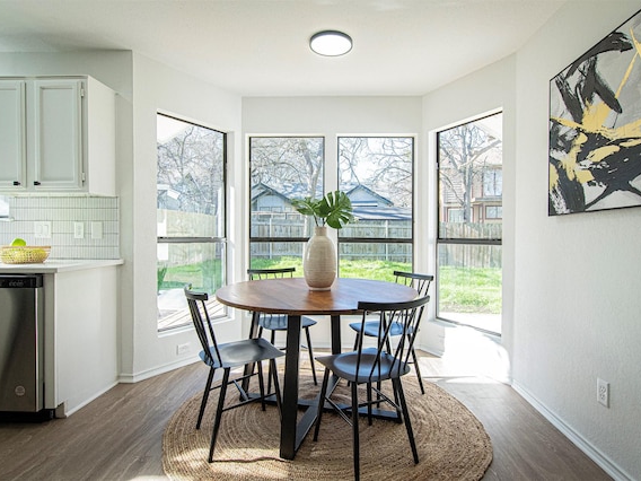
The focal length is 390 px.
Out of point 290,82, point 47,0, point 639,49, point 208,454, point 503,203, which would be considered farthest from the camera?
point 290,82

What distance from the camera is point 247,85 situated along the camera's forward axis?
363cm

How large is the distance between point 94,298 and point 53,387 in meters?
0.62

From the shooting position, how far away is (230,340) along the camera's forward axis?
3850mm

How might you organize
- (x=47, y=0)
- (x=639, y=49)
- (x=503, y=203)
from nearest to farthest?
(x=639, y=49)
(x=47, y=0)
(x=503, y=203)

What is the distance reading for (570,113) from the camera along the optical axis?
2167 mm

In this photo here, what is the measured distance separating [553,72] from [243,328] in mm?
3358

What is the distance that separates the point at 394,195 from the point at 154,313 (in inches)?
97.8

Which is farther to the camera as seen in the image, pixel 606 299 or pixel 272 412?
pixel 272 412

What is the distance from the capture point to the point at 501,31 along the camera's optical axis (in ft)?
8.46

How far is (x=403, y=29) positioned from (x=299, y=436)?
2613mm

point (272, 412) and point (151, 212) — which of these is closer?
point (272, 412)

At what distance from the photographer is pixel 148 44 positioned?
289 centimetres

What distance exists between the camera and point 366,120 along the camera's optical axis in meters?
3.87

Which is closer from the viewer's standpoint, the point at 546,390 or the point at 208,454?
the point at 208,454

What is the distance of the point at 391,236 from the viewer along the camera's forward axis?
3970mm

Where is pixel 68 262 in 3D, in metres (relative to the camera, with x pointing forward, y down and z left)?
(2.84, 0.16, 1.82)

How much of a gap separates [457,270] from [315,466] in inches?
89.5

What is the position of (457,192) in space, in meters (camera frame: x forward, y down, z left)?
(3.59, -0.45, -1.29)

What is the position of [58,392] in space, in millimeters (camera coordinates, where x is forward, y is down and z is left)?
(2402, 924, 1596)

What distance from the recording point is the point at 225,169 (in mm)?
3922

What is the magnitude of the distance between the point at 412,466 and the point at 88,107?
3.02m

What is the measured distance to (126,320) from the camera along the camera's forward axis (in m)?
3.04
